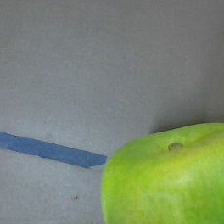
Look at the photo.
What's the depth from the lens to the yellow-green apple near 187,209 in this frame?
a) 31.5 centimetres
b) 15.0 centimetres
b

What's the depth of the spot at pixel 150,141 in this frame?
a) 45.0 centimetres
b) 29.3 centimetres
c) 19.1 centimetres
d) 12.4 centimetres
c

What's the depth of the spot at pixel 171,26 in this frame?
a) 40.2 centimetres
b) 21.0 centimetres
b

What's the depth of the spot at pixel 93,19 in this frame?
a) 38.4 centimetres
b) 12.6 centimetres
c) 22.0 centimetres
c

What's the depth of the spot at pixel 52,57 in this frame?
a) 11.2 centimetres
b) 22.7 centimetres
b

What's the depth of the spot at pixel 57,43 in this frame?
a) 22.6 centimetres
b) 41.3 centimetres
a

